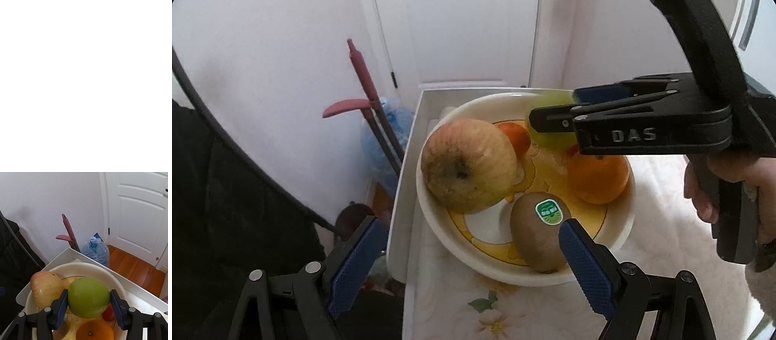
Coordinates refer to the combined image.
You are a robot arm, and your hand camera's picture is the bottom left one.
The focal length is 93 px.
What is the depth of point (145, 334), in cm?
11.1
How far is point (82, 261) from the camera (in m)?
0.210
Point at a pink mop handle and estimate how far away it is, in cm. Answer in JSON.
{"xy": [68, 230], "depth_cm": 33.1}
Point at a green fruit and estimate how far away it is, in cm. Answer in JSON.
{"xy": [88, 297], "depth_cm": 9.1}
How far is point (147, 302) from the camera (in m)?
0.143
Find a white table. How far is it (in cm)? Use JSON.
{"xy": [141, 289], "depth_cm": 13.5}
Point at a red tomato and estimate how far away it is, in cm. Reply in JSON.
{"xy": [108, 314], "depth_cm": 12.7}
